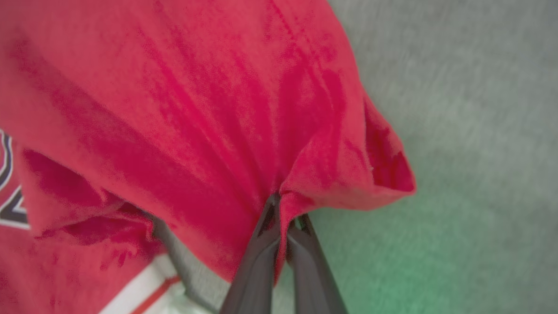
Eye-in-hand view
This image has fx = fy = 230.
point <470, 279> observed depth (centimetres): 8.0
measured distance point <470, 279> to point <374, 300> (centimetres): 3.6
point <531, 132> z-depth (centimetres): 7.7
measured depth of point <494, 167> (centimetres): 7.9
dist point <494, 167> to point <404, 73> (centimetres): 4.6
